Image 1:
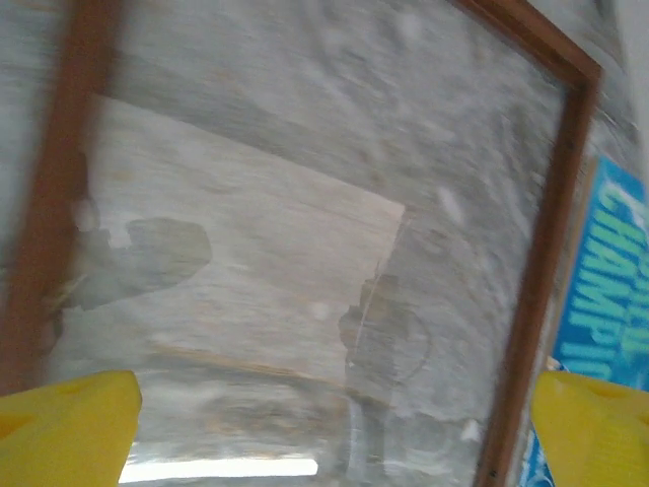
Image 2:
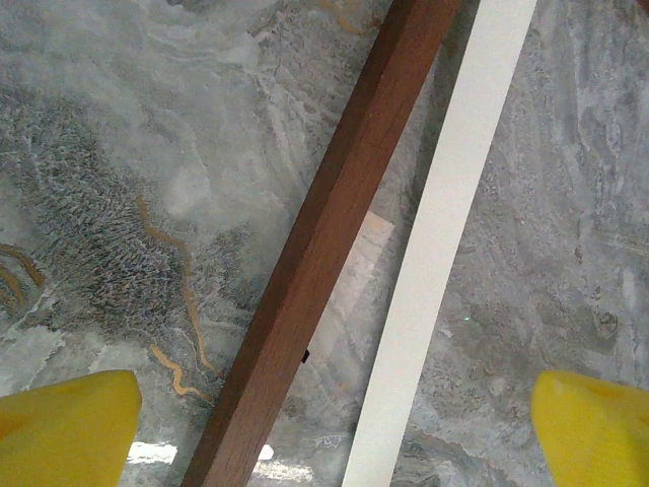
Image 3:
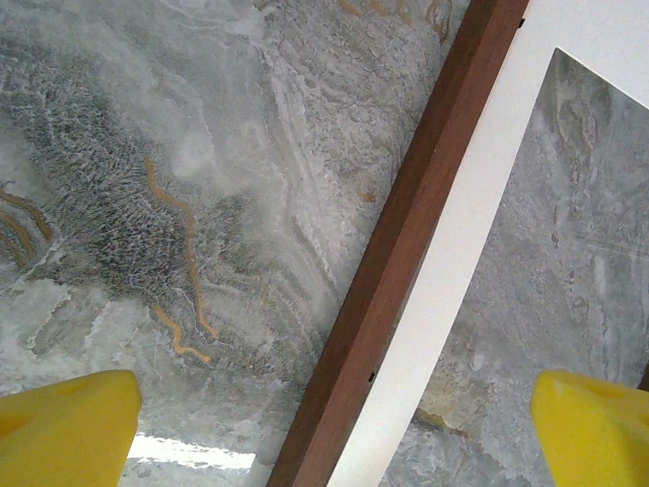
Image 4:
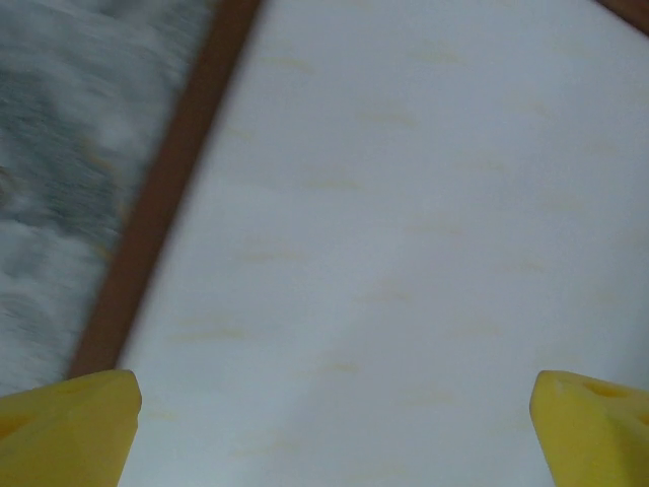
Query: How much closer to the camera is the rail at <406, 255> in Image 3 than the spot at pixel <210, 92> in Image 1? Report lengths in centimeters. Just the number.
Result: 2.5
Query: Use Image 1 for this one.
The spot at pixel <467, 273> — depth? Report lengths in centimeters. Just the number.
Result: 28.1
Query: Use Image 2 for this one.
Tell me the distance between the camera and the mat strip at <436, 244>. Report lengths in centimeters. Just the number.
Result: 15.8
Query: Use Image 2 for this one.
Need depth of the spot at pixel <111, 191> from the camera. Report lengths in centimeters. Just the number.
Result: 10.8
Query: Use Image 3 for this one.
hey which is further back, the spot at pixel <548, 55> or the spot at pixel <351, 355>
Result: spot at pixel <548, 55>
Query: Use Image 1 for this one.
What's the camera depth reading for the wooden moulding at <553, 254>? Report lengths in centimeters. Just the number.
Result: 31.8
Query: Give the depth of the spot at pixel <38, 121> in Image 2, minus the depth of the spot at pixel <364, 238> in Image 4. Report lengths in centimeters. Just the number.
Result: -10.3
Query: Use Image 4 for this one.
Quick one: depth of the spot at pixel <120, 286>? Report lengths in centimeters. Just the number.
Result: 17.1
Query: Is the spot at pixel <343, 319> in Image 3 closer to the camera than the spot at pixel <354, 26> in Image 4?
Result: Yes
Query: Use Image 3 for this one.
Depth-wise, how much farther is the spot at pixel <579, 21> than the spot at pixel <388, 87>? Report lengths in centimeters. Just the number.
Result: 3.9
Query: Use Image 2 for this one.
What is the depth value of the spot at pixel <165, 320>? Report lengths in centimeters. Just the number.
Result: 12.1
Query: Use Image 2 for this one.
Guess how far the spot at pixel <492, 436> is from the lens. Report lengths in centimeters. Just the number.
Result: 20.9
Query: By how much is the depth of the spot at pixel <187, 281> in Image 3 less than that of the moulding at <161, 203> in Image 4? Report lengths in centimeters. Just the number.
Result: 4.6
